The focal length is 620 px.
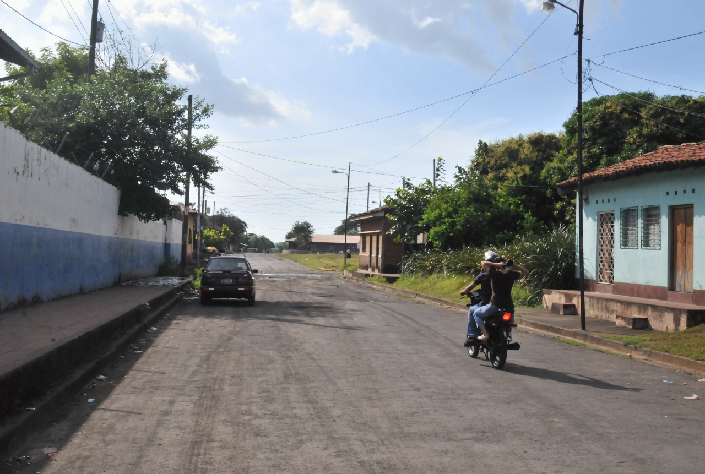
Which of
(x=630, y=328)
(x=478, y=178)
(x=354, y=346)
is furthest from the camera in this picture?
(x=478, y=178)

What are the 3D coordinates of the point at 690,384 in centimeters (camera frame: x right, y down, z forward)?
(458, 200, 846)

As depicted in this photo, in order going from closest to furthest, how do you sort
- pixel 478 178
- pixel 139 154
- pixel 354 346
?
pixel 354 346 → pixel 139 154 → pixel 478 178

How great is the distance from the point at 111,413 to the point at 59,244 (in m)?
9.86

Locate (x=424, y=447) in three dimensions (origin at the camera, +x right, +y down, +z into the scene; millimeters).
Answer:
(601, 1759, 5223)

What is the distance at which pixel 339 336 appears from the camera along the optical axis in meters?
12.2

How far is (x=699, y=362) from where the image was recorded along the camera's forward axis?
957 centimetres

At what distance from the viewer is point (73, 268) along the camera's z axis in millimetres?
15922

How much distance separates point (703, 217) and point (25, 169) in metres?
14.3

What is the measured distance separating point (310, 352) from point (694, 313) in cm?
772

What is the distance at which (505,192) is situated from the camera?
28.8 meters

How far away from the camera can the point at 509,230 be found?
28016 millimetres

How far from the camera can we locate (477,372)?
8.78 m

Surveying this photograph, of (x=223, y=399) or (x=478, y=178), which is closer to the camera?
(x=223, y=399)

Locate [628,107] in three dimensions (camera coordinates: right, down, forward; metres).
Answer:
(11.35, -5.33, 25.73)

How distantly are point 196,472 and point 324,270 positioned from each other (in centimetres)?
5068

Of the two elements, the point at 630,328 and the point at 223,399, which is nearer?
the point at 223,399

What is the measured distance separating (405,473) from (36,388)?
3.99m

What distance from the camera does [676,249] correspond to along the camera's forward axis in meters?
14.6

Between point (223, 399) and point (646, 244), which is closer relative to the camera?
point (223, 399)

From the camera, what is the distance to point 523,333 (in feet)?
46.6

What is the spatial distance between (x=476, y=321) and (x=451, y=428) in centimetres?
383

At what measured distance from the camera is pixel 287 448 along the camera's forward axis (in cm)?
513
